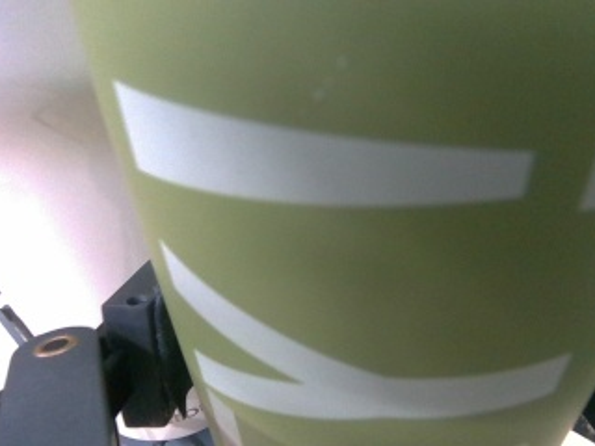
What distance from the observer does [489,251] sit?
3.9 cm

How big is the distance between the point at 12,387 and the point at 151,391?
22mm

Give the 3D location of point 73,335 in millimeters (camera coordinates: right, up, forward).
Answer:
(-36, -18, 69)

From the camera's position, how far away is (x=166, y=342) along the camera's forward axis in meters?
0.07

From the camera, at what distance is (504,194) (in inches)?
1.41

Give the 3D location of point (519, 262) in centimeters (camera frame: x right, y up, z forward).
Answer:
(2.3, -0.4, 4.0)

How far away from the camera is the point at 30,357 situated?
0.207 feet

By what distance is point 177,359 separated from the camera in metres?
0.08

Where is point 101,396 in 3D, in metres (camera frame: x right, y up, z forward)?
(-0.026, -0.023, 0.056)

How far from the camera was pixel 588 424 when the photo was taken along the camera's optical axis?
2.84 inches

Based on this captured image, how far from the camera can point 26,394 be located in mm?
56

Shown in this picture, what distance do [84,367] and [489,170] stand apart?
2.41 inches

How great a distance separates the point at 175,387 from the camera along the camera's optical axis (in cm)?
7.8

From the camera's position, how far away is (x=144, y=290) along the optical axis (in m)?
0.07
